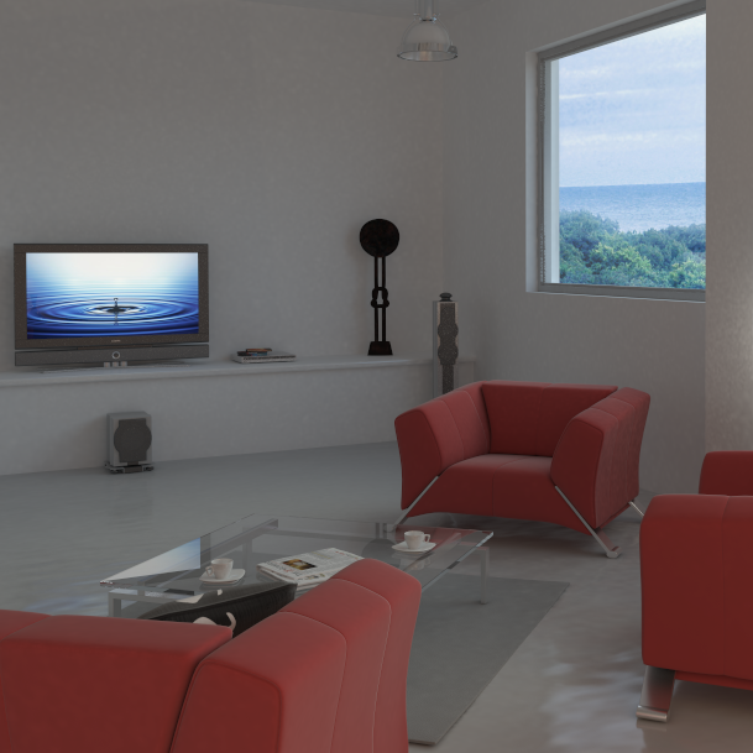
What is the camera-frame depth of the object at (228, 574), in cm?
401.6
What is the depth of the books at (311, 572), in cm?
411.4
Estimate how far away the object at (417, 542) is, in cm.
441.3
